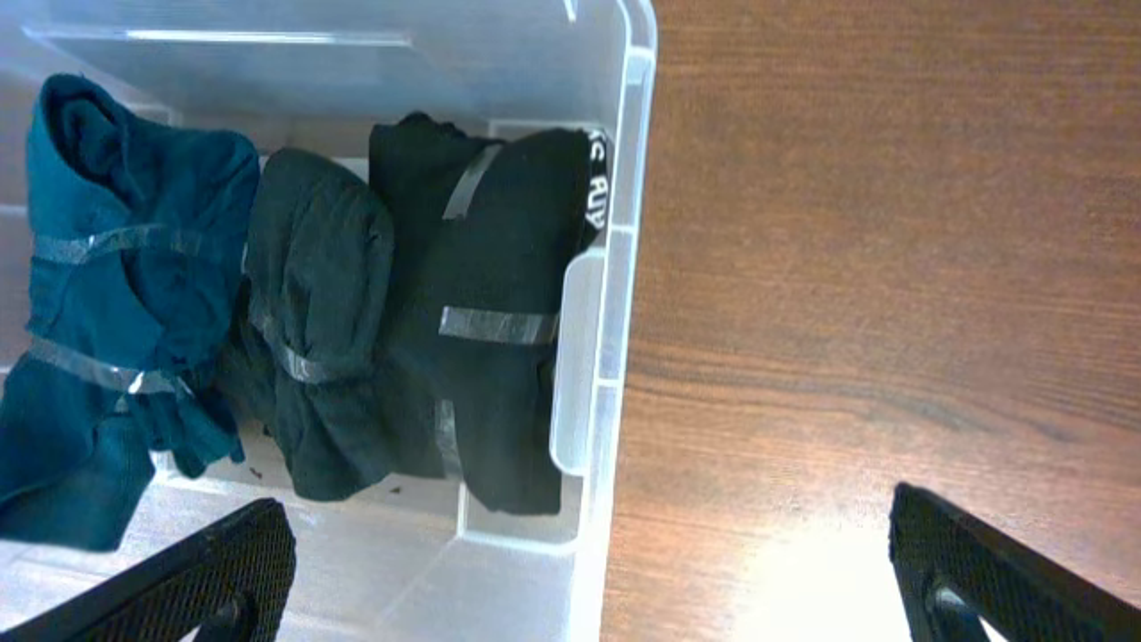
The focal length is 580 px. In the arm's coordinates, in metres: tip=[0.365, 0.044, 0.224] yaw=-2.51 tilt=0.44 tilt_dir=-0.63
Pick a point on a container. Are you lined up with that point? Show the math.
Container: pixel (508, 47)
Where the gripper would land: (606, 422)
Gap right in the image ~ -0.045 m
Gap up in the image ~ 0.143 m
Image right, in the arm's axes = (cos(yaw), sin(yaw)) = (cos(-2.51), sin(-2.51)) = (-0.807, -0.590)
Image up, in the arm's axes = (-sin(yaw), cos(yaw)) = (0.590, -0.807)
Move = gap right * image right + gap up * image up = -0.045 * (-0.807, -0.590) + 0.143 * (0.590, -0.807) = (0.121, -0.089) m
Goal = tip + move = (0.365, 0.044) + (0.121, -0.089) = (0.486, -0.045) m
Length of the move = sqrt(0.121**2 + (-0.089)**2) = 0.150 m
Lined up (within 0.02 m)? 0.150 >= 0.02, so no
